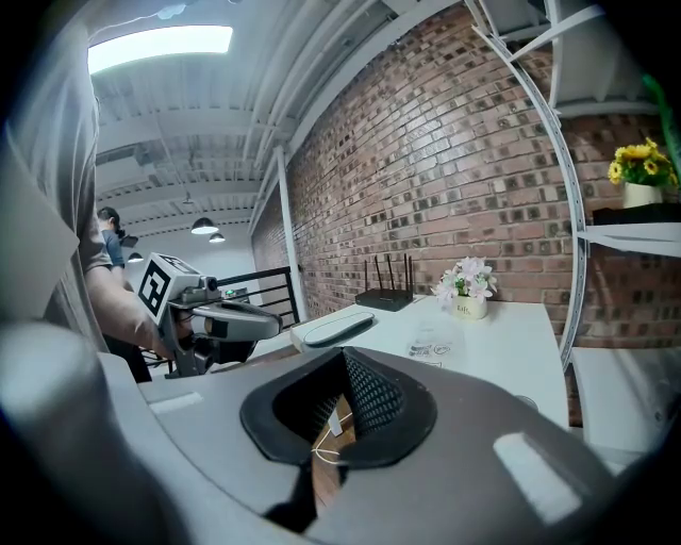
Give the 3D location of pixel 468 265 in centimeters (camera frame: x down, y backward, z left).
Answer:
(-0.9, -41.5, -38.2)

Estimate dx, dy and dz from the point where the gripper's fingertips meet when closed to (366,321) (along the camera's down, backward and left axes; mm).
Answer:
(154, -489, -96)

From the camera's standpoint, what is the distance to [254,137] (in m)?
1.602

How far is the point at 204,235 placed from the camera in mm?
3748

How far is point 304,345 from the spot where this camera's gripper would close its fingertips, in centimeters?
41.8

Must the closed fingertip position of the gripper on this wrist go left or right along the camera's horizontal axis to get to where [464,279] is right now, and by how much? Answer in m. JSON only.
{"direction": "right", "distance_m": 0.382}

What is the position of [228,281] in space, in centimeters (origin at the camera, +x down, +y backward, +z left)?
(14.8, -158.3, 130.5)

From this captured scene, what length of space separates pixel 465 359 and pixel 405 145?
940 mm

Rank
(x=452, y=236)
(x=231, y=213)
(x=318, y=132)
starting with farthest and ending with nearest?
(x=231, y=213) > (x=318, y=132) > (x=452, y=236)

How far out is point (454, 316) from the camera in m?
0.488

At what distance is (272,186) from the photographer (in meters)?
2.487

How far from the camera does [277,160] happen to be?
1.833 metres

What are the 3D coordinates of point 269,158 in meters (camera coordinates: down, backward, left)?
(-1.722, -2.075, 1.147)

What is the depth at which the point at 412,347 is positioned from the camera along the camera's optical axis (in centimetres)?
39.2

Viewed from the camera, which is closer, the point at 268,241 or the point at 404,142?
the point at 404,142

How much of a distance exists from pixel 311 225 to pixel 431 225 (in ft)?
4.039

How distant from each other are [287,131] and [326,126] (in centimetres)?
82.3

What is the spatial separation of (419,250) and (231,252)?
5.115 metres

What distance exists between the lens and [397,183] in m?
0.783

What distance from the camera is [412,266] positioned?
2.658 ft

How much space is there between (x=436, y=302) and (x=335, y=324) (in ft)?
1.490

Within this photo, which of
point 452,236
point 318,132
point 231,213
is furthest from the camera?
point 231,213

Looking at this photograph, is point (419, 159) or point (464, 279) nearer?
point (464, 279)

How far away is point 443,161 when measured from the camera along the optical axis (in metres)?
0.566

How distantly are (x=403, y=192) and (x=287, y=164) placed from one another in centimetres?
187.0

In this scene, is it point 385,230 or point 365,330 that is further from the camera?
point 385,230

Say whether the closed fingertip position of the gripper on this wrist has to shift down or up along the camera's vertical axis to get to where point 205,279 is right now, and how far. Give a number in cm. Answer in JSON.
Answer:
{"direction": "up", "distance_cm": 3.8}
